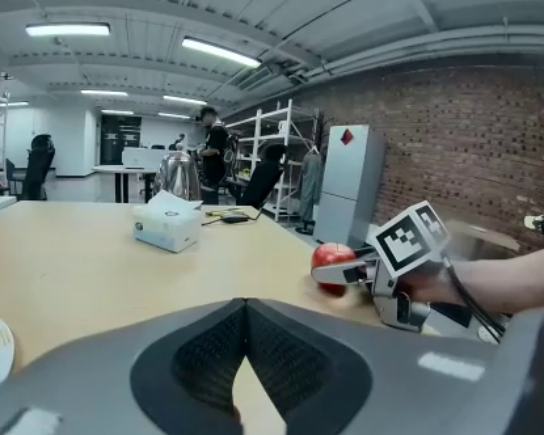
The range from the camera to point column 317, row 49 is 2.54m.
Of the two, point column 359, row 278 and point column 209, row 237, the farther is point column 209, row 237.
From the viewpoint of this photo, point column 248, row 244 is 0.49m away.
Point column 157, row 159 lies at roughly 2.12m from the camera.
The camera is separated from point column 84, row 75 by 2.65m.
Point column 72, row 146 is at a depth of 3.65m.
Measured point to point, point column 84, row 75 and point column 317, row 49 are 5.01m apart.
